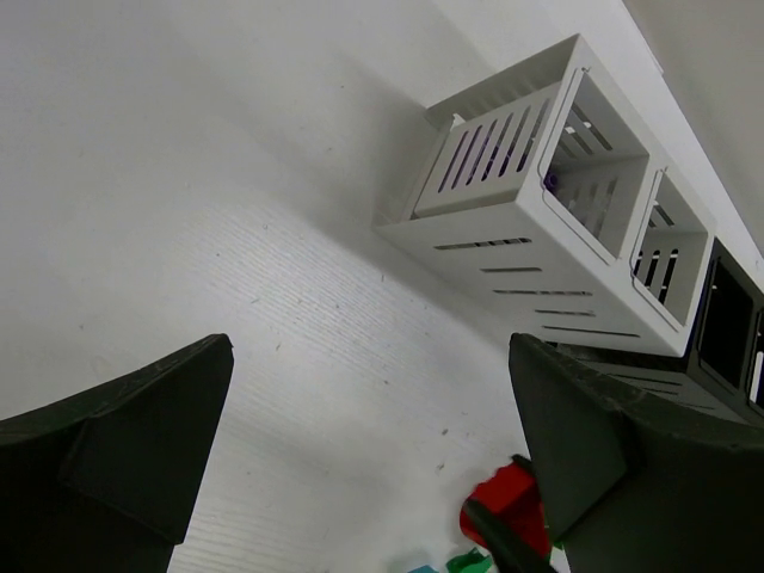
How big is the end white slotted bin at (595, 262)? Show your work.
Actual span ≈ 22.0 cm
Edge pixels: (453, 95), (635, 350)
Span in pixels = √((635 − 453)² + (350 − 95)²) = 313 px
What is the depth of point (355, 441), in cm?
31.9
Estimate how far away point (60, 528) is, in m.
0.073
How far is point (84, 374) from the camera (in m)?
0.232
